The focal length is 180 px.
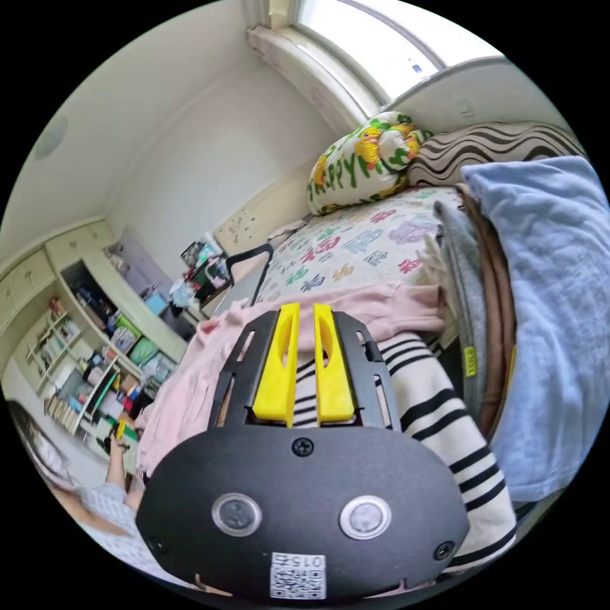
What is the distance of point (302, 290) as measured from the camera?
60.0 centimetres

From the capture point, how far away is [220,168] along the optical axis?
1.747 metres

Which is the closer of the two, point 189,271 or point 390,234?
point 390,234

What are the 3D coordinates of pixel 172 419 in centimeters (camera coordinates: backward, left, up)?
(-42.0, 44.0, -36.1)

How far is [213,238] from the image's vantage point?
2.206m

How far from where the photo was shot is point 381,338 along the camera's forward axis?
23.6 cm

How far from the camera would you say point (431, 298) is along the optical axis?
244 millimetres

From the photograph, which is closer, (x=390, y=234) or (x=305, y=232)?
(x=390, y=234)

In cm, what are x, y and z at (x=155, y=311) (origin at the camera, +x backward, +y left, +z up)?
(-234.1, 250.6, -4.7)

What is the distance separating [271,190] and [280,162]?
1.323 ft

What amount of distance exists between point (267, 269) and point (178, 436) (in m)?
1.141

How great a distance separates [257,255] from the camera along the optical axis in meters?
1.775

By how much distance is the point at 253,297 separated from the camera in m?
0.901

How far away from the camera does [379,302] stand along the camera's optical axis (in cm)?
29.3

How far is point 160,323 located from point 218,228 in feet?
5.766

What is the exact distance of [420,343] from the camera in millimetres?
193

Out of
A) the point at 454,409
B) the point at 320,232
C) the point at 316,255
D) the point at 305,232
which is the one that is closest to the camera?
the point at 454,409

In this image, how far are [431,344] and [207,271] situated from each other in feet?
7.827

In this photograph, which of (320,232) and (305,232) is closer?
(320,232)

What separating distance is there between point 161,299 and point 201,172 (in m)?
2.167

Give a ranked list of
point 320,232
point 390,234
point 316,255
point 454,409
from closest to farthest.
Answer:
point 454,409 → point 390,234 → point 316,255 → point 320,232

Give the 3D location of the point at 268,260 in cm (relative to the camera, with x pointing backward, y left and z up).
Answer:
(-158.5, 35.0, 44.6)

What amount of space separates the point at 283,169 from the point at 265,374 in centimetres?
251.5
